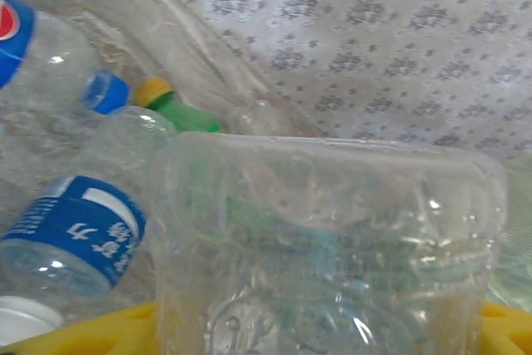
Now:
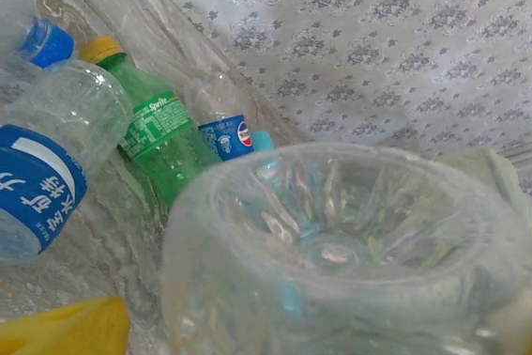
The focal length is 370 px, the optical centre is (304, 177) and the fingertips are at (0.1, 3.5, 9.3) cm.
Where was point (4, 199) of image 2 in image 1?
[79, 248]
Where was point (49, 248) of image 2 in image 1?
[117, 287]
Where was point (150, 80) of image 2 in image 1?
[197, 115]
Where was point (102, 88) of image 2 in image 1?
[155, 132]
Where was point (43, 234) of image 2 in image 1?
[112, 276]
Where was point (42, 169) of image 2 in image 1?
[109, 216]
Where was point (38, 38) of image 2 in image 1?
[98, 89]
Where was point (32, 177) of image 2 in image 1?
[101, 225]
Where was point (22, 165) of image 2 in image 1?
[91, 214]
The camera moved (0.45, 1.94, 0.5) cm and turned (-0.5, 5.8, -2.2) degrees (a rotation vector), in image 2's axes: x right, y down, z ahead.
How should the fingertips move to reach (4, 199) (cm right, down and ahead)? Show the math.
Same point in image 1: (79, 248)
Lens distortion: small
With the camera's turn undone = (79, 248) rotated by (0.5, -5.8, 2.2) degrees = (22, 240)
Disparity in y = 240 - 199 = 41 px
Pixels from centre = 240 - 177 = 63 px
Depth = (focal length * move down - pixels from centre * move ahead) / disparity = (370 * 1.94 - 63 * 0.5) / 41 = (717.8 - 31.5) / 41 = 686.3 / 41 = 16.7 cm
Right of the camera ≈ -13.8 cm
Down from the camera ≈ 1.0 cm
Offset = (right, down, depth) - fingertips = (-13.8, 1.0, 16.7) - (0.1, 3.5, 9.3) = (-13.9, -2.5, 7.4) cm
Between the fingers? no
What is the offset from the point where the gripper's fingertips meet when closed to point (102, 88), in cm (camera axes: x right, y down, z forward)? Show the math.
Same point in image 1: (155, 132)
Lens distortion: small
With the camera's turn undone = (155, 132) rotated by (0.5, -5.8, 2.2) degrees = (111, 120)
Disparity in y = 120 - 88 = 32 px
Pixels from centre = 120 - 177 = -57 px
Depth = (focal length * move down - pixels from centre * move ahead) / disparity = (370 * 1.94 - (-57) * 0.5) / 32 = (717.8 - (-28.5)) / 32 = 746.3 / 32 = 23.3 cm
Right of the camera ≈ -12.9 cm
Down from the camera ≈ -5.6 cm
Offset = (right, down, depth) - fingertips = (-12.9, -5.6, 23.3) - (0.1, 3.5, 9.3) = (-13.0, -9.1, 14.0) cm
Between the fingers? no
